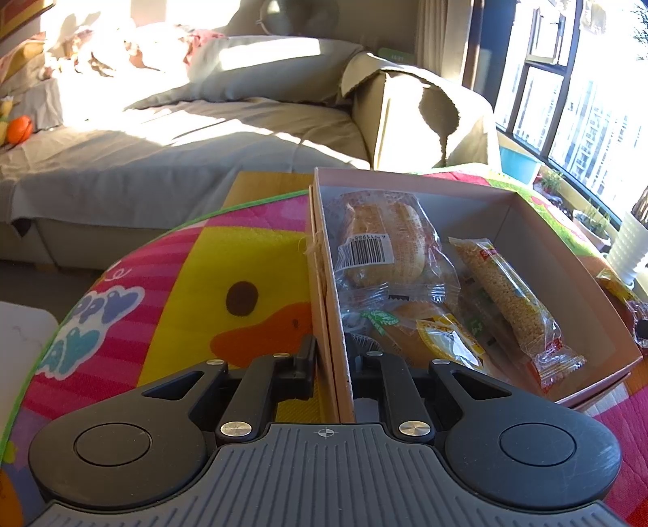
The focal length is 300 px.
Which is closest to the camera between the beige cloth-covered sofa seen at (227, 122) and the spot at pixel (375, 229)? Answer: The spot at pixel (375, 229)
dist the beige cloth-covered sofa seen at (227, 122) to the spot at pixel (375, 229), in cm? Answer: Around 75 cm
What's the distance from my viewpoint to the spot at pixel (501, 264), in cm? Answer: Around 19 cm
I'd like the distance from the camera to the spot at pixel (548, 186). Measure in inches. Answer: Around 74 in
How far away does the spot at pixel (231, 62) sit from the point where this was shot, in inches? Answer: Around 37 in
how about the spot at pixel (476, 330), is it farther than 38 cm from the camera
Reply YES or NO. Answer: NO
